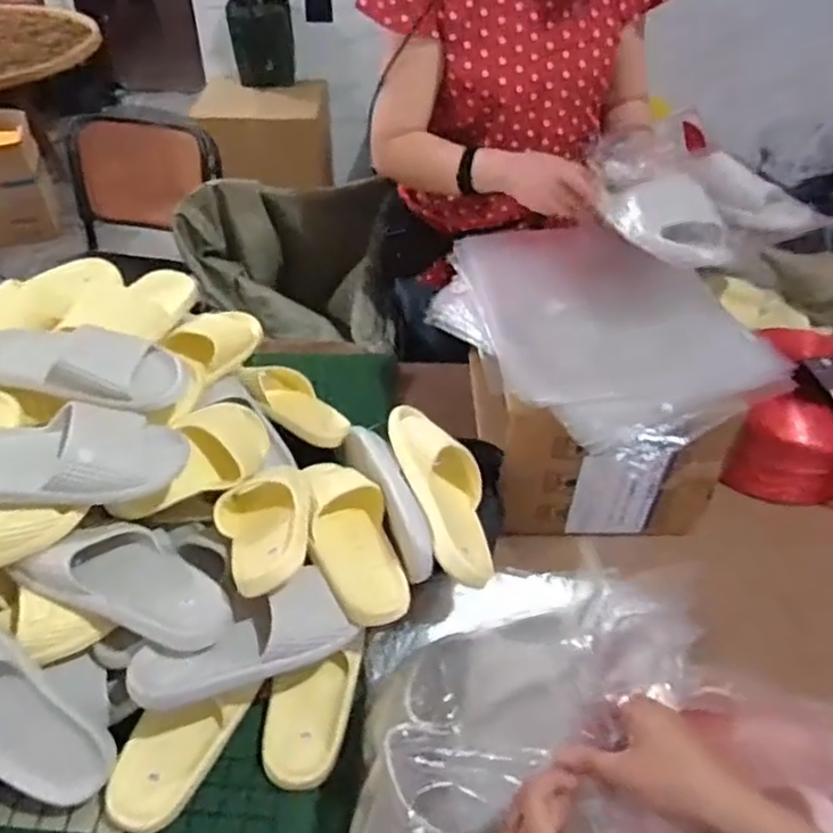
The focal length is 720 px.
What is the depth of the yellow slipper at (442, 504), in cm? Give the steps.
Opposite edges: (407, 405), (479, 587)
Actual size across the line of sight: about 24.1 cm
Size in pixels = sqrt((479 - 407)^2 + (587 - 405)^2) = 196 px
Distance = focal length * actual size / size in pixels = 720 * 24.1 / 196 = 88.5 cm
